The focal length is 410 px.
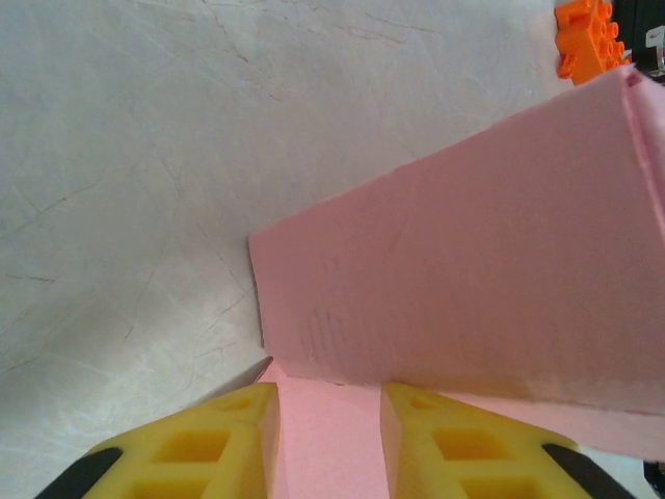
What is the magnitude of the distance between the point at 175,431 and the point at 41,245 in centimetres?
5.7

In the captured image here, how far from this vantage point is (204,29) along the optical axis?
4.51 inches

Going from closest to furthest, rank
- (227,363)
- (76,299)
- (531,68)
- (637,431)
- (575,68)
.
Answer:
(637,431), (76,299), (227,363), (531,68), (575,68)

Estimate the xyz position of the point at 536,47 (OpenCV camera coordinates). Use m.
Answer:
(0.126, -0.122, 0.242)

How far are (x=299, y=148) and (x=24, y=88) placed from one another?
0.248 feet

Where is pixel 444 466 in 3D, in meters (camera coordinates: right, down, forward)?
(0.017, 0.031, 0.058)

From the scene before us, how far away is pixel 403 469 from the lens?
71mm

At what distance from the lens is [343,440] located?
158mm

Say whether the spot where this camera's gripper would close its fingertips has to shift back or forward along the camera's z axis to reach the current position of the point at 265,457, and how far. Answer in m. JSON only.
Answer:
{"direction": "back", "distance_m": 0.017}

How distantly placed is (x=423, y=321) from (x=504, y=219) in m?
0.026

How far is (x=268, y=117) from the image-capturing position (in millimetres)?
130

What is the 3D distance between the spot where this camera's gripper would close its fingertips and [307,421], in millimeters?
60

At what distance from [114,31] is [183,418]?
0.093 meters

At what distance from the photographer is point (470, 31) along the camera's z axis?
0.646 feet

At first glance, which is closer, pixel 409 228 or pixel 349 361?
pixel 409 228

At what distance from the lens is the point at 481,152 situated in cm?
6.3

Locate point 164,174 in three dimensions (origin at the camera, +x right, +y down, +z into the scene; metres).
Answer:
(-0.044, -0.021, 0.110)

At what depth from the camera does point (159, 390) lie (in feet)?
0.369

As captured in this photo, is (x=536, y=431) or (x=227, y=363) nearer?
(x=536, y=431)

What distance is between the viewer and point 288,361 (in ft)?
0.401

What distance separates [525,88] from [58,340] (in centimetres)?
25.5

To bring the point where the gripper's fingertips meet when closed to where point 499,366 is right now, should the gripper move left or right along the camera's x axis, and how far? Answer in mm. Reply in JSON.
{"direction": "right", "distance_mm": 27}

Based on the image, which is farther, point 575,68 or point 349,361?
point 575,68

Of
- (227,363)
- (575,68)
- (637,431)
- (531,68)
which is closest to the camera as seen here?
(637,431)

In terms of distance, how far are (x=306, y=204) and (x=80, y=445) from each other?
93mm

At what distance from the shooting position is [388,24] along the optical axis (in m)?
0.161

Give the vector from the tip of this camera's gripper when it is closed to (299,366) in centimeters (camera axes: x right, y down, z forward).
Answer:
(-0.8, -0.2, 2.5)
